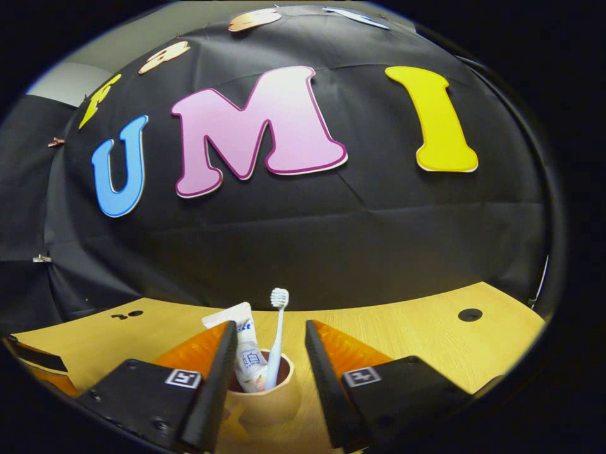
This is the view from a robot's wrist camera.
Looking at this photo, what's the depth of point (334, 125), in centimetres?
34.3

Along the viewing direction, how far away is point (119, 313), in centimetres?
38.0

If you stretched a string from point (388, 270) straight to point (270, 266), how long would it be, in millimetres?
249

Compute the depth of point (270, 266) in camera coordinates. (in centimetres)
41.5

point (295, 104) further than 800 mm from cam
No.

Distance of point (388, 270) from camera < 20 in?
Yes.

